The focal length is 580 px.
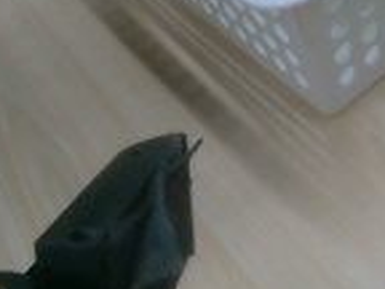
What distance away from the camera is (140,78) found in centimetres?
31.9

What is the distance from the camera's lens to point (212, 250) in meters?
0.248

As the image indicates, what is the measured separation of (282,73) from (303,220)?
0.070 meters

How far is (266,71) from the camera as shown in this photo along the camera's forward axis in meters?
0.290

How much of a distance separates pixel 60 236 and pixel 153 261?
0.049ft

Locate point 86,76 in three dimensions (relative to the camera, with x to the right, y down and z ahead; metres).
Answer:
(-0.055, -0.037, 0.335)

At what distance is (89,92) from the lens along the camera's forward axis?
32.8cm

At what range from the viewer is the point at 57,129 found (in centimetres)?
32.1

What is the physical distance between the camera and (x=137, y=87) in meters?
0.317

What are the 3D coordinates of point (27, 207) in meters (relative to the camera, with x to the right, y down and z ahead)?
(-0.075, 0.030, 0.299)

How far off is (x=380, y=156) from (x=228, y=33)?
0.344ft

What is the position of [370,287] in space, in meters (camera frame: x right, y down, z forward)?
(0.068, 0.055, 0.213)

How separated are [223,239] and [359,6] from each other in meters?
0.111

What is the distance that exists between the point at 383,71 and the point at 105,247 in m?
0.212

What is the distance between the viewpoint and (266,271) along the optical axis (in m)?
0.234

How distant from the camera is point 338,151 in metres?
0.250

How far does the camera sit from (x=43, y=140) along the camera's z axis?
1.050 feet
